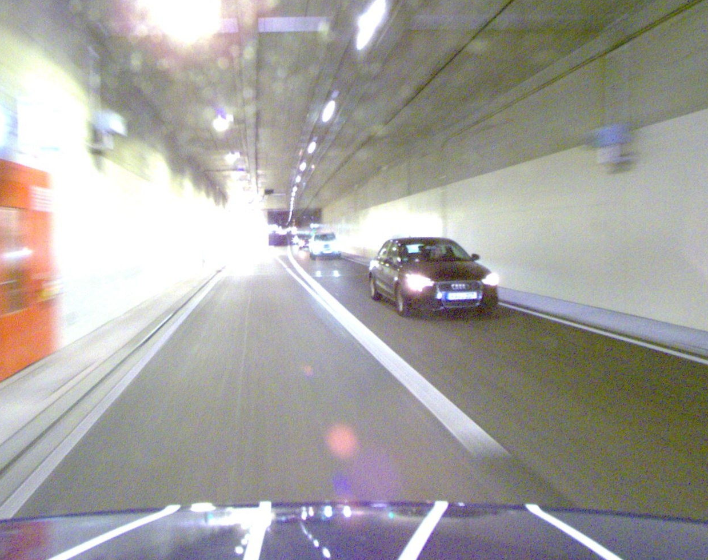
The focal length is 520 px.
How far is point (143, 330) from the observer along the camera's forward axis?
9.09m

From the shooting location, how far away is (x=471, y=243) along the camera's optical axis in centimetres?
1604

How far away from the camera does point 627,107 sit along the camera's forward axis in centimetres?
919

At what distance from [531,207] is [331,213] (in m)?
46.4

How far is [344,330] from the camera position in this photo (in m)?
9.04

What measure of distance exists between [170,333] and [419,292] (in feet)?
15.1

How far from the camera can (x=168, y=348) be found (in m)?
7.75

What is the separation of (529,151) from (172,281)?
35.7 feet

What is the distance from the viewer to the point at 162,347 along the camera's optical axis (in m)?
7.85

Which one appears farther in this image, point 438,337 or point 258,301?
point 258,301

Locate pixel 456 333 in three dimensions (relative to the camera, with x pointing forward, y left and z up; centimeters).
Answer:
(866, -151, -81)

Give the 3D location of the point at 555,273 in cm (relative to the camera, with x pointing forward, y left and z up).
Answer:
(1171, -403, 18)

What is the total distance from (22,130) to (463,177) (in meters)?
13.2

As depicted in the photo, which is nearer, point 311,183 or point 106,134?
point 106,134

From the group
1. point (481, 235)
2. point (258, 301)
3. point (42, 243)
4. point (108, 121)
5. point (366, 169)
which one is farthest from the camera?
point (366, 169)

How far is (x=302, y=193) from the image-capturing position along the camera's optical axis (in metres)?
44.9

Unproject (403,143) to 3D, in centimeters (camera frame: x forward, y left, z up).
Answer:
(2025, -176, 525)

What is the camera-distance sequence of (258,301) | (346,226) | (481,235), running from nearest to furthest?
1. (258,301)
2. (481,235)
3. (346,226)

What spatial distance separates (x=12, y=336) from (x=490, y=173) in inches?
480

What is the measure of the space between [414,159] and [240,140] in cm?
737

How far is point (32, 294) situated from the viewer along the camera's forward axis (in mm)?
5825

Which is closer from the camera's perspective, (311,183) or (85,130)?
(85,130)

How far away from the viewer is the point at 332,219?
57.4 metres
